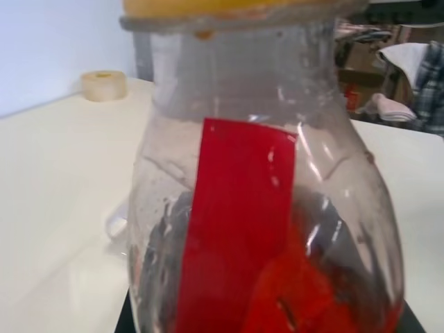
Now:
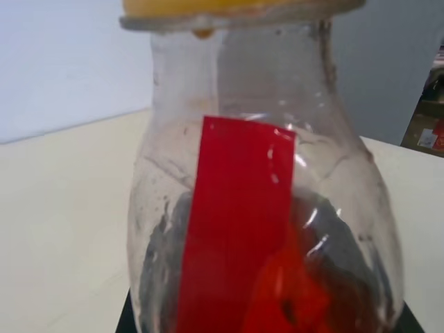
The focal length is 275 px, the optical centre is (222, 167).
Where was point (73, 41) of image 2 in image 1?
out of view
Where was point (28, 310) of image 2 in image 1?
out of view
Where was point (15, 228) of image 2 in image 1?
out of view
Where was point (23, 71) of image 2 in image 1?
out of view
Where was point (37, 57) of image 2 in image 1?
out of view
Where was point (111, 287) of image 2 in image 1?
[42, 264]
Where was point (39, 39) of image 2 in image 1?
out of view
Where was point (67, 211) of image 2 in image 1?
out of view
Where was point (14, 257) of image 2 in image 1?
out of view
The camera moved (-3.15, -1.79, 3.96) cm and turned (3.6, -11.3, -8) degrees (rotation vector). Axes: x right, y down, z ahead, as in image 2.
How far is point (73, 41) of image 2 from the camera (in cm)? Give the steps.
Match in image 1: out of view, so can't triangulate
Depth by eye: about 55.7 cm
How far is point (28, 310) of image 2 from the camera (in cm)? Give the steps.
Match in image 1: out of view, so can't triangulate
Depth by eye: about 21.6 cm
